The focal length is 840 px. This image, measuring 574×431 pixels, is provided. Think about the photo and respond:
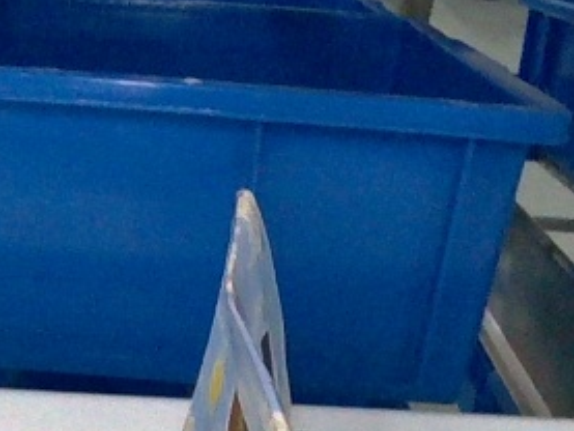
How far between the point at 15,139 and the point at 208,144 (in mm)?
94

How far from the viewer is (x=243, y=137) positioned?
40.3 cm

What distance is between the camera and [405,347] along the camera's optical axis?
1.492 ft

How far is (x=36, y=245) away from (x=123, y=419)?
0.111 meters

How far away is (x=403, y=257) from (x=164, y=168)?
0.426 ft

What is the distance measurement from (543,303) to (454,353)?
0.130 meters

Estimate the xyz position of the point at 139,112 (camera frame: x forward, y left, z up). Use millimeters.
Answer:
(396, 70, 49)

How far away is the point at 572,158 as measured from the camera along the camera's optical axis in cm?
92.4

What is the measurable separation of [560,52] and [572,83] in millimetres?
55

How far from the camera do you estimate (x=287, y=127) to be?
1.323 ft

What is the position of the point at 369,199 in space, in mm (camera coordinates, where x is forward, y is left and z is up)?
(422, -40, 7)

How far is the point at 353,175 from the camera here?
16.35 inches

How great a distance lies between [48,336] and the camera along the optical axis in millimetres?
439

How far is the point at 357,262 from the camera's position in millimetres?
435

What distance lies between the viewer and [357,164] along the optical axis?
0.413 m

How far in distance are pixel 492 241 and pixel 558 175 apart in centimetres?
62.7

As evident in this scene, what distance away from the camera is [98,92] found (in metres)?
0.385

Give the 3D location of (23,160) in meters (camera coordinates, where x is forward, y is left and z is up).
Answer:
(0.402, 0.129, 0.027)
